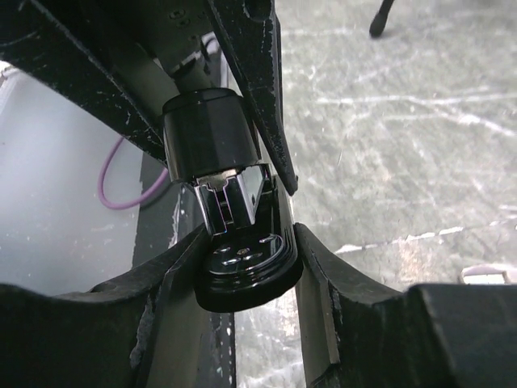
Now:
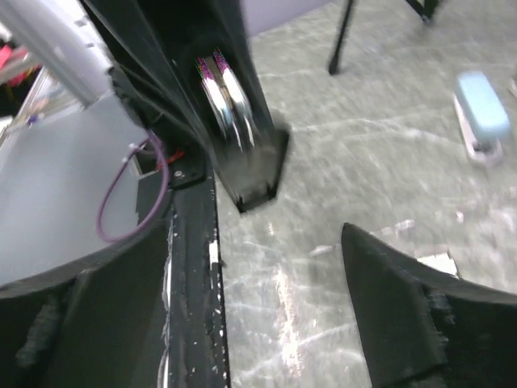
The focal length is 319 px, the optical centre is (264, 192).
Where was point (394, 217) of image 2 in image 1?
[439, 221]
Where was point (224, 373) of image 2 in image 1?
[230, 378]
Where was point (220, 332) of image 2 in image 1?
[228, 330]
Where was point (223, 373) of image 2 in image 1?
[228, 377]
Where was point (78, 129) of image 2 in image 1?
hidden
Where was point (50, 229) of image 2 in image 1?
[47, 190]
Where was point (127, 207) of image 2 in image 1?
[130, 174]
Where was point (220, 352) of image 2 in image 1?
[227, 353]
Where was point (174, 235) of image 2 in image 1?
[181, 213]
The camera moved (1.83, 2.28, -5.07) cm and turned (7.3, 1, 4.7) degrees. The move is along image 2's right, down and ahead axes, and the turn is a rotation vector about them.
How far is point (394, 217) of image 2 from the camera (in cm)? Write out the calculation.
Match in image 1: (439, 221)
Lens distortion: small
Corrected for the turn = (439, 221) rotated by (-7.3, -1, -4.7) degrees = (438, 248)
Disparity in x = 438 - 394 = 44 px
Pixels from centre = 438 - 264 = 174 px
Depth = (focal length * move right - pixels from centre * move ahead) / disparity = (319 * 1.83 - 174 * (-5.07)) / 44 = (583.77 - (-882.18)) / 44 = 1465.95 / 44 = 33.3 cm
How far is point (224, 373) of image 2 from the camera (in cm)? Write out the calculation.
Match in image 1: (230, 378)
Lens distortion: small
Corrected for the turn = (230, 378) rotated by (-7.3, -1, -4.7) degrees = (240, 440)
Disparity in y = 440 - 373 = 67 px
Pixels from centre = 440 - 192 = 248 px
Depth = (focal length * move down - pixels from centre * move ahead) / disparity = (319 * 2.28 - 248 * (-5.07)) / 67 = (727.32 - (-1257.36)) / 67 = 1984.68 / 67 = 29.6 cm
